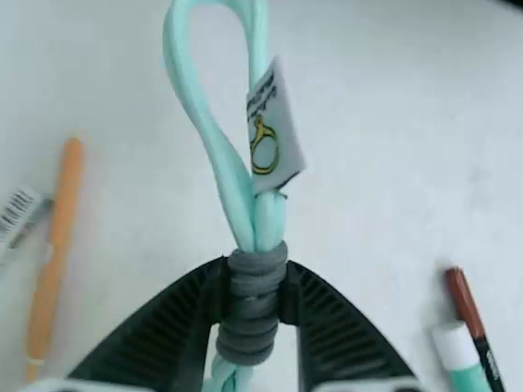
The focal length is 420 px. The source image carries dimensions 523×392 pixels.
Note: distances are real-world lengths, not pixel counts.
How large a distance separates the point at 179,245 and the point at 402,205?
14.8 centimetres

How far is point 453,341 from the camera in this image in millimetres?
247

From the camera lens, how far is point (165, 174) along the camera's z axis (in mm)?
272

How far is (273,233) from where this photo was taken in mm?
126

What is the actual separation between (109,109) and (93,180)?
47 mm

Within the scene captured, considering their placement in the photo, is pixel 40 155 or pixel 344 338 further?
pixel 40 155

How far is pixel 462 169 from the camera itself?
28.0 centimetres

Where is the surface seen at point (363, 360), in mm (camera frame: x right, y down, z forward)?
(22, 35, 89)

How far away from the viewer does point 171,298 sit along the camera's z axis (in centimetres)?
11.2

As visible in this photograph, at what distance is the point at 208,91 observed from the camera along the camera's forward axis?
0.914 feet

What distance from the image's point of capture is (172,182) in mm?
272

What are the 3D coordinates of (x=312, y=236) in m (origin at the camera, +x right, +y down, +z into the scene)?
(0.033, 0.026, 0.269)

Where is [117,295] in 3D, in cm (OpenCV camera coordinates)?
(-9.0, 6.2, 26.0)

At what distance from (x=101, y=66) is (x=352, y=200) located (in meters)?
0.19

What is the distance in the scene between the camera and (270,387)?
25.6 cm

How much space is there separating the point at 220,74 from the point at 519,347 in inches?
10.43

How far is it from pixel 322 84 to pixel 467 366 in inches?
7.74

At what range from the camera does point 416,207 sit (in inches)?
10.83

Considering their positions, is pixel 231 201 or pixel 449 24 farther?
pixel 449 24

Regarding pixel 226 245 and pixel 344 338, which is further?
pixel 226 245

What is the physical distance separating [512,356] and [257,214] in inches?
9.32
